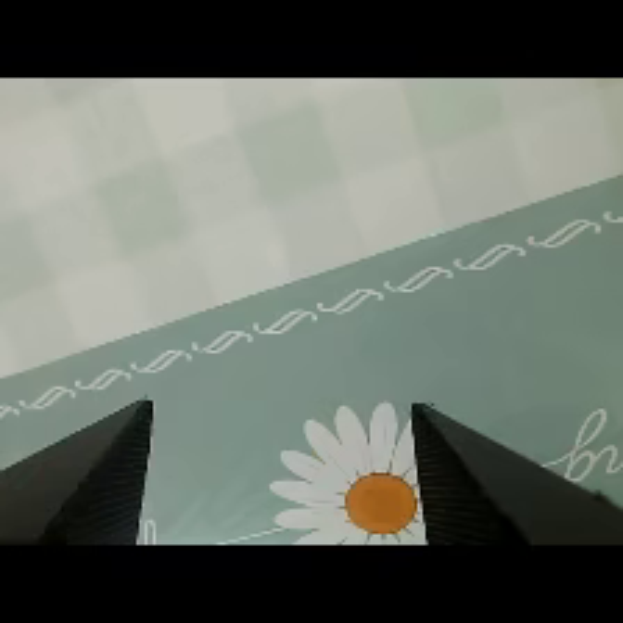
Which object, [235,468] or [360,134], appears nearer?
[360,134]

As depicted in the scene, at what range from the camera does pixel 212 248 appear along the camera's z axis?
329 mm

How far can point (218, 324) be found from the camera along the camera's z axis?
34.0 cm

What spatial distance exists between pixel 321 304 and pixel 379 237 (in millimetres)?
44

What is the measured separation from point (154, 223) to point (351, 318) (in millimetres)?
108

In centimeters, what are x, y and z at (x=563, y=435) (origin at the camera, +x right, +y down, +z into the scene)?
(13.8, 5.7, 33.8)

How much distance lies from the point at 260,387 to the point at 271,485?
0.186 ft

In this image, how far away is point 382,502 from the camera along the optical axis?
35.9 centimetres

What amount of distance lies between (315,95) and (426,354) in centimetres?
13.5

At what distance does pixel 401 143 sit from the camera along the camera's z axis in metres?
0.30

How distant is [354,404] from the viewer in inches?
13.58

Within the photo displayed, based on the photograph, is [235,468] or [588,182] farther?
[235,468]

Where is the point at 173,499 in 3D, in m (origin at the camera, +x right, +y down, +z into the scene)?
(-0.065, 0.099, 0.372)

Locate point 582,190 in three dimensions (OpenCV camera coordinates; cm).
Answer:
(13.3, -6.0, 30.4)

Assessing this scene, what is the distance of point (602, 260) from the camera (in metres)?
0.31

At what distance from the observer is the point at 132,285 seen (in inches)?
13.34

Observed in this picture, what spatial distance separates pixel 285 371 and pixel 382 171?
0.364 ft

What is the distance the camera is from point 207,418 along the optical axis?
356mm

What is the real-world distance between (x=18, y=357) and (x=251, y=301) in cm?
13.1

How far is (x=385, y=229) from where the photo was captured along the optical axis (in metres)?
0.32
